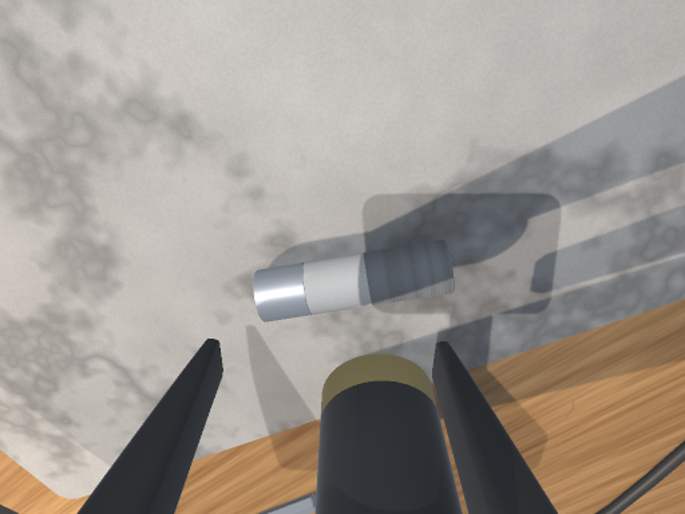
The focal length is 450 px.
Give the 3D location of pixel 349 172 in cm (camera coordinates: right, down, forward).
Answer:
(0.2, -2.7, 14.3)

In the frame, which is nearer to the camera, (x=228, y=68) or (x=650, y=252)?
(x=228, y=68)

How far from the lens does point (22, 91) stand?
0.131 metres

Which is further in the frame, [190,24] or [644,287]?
[644,287]

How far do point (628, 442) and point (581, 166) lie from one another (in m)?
0.142

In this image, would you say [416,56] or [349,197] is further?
[349,197]

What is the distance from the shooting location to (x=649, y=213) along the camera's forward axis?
0.492 feet

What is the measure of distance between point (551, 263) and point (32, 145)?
0.176m

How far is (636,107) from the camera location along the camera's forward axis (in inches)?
5.25

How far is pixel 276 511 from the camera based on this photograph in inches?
8.84

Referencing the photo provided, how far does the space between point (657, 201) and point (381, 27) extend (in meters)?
0.107

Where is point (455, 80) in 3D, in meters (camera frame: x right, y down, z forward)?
(0.033, -0.051, 0.130)

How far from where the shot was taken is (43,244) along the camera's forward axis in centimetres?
15.5

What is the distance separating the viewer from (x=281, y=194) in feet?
0.481

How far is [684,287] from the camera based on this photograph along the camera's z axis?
0.164 metres

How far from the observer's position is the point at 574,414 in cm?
19.7

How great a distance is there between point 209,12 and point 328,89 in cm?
3.8
